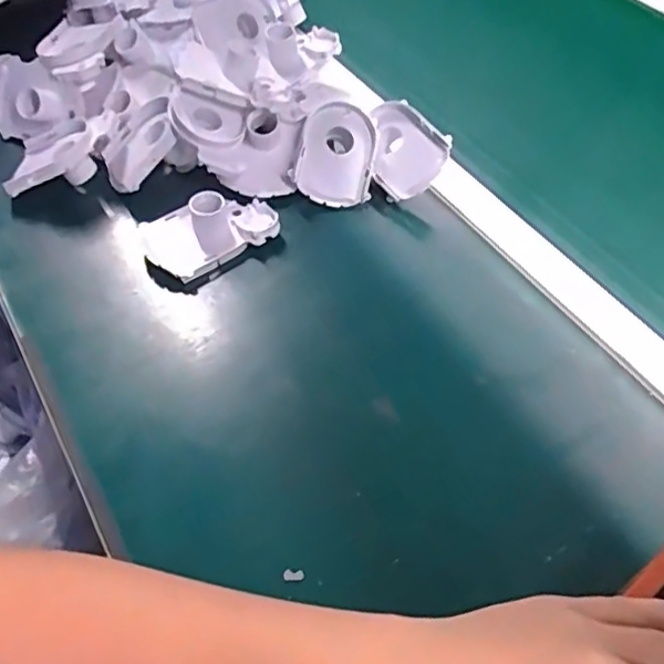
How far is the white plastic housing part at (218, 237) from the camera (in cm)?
50.5
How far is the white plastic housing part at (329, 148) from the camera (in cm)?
54.9
